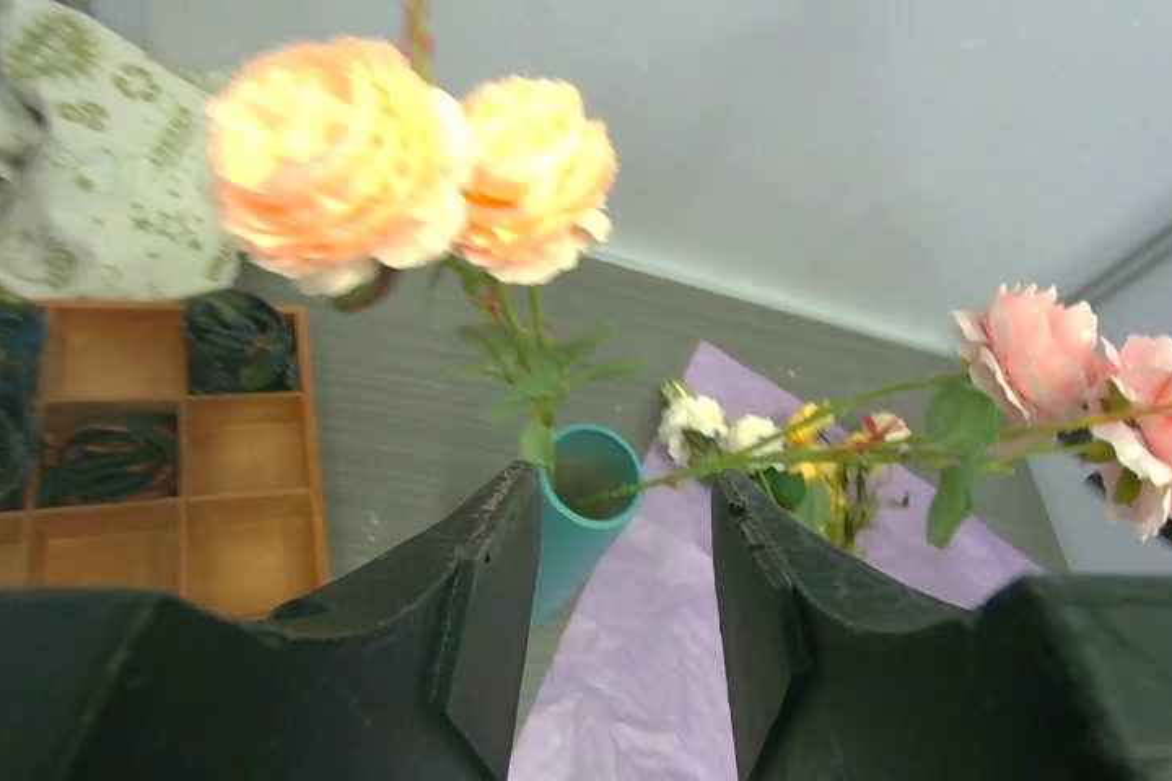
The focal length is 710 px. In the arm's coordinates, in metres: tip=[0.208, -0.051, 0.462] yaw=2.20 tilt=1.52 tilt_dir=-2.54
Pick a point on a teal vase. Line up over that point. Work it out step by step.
Teal vase: at (598, 462)
Spot straight below the gripper: (366, 778)
Error right in the image ≈ 0.090 m
Error up in the image ≈ 0.166 m
Image right, in the arm's axes = (cos(yaw), sin(yaw)) = (cos(2.20), sin(2.20)) = (-0.589, 0.808)
Image up, in the arm's axes = (-sin(yaw), cos(yaw)) = (-0.808, -0.589)
Move = error right * image right + error up * image up = 0.090 * (-0.589, 0.808) + 0.166 * (-0.808, -0.589) = (-0.187, -0.025) m
Goal = tip + move = (0.208, -0.051) + (-0.187, -0.025) = (0.021, -0.076) m
Distance to move = sqrt((-0.187)^2 + (-0.025)^2) = 0.189 m
Lined up before the move (within 0.02 m)? 0.189 >= 0.02, so no
